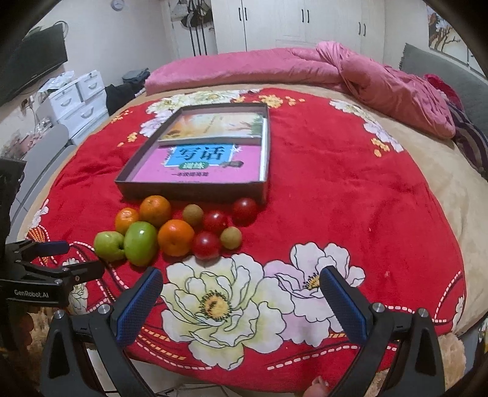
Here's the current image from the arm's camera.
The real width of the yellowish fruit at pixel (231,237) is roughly 2.3 cm.
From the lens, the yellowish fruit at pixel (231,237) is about 19.5 cm away.
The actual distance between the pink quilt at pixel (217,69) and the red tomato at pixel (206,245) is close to 80.5 cm.
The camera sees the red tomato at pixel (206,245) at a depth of 18.8 cm.
